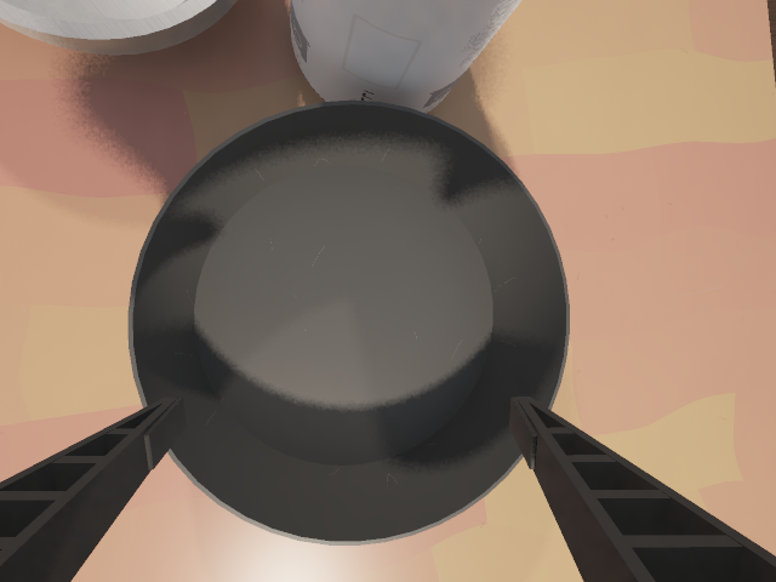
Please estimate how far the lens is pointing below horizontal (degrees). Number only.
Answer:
79
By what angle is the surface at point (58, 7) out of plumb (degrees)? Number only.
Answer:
50
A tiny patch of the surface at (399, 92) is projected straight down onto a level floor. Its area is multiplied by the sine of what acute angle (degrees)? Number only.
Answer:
0
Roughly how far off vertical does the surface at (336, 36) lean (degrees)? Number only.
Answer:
0
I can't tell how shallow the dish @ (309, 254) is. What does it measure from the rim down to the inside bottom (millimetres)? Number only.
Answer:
44
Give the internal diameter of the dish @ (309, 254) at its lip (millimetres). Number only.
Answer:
145
